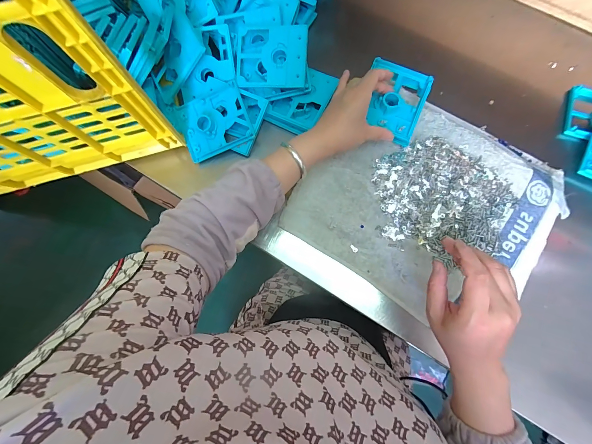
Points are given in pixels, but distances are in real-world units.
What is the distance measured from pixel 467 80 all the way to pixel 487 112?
71 mm

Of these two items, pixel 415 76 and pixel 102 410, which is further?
pixel 415 76

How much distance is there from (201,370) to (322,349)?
12.0 cm

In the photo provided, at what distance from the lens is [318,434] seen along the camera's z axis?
0.654 feet

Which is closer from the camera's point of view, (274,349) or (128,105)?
(274,349)

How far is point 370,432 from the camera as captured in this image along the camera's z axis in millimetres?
222

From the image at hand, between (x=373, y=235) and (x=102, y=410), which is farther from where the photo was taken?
(x=373, y=235)

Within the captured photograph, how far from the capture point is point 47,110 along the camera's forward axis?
0.319 metres

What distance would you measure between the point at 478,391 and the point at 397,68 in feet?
1.483

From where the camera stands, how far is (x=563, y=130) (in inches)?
18.70

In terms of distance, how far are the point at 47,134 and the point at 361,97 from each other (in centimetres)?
42.3

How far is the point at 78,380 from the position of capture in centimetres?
14.6

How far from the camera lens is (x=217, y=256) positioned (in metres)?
0.318

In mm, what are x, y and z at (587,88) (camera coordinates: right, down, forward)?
(525, -241, 490)

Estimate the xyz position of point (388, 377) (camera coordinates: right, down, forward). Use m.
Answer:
(0.109, 0.182, 0.319)

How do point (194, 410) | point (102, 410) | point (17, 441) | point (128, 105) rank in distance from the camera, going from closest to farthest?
1. point (17, 441)
2. point (102, 410)
3. point (194, 410)
4. point (128, 105)

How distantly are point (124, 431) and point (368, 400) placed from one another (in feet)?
0.625

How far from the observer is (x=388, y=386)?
266mm

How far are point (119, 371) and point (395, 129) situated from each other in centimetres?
42.8

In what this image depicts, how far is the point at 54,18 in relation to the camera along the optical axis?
23.6 cm

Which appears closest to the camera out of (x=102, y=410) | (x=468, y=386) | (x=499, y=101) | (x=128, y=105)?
(x=102, y=410)

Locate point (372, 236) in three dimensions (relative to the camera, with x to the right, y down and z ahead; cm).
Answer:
(11.6, 2.2, 41.6)

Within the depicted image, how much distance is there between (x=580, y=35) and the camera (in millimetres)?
516
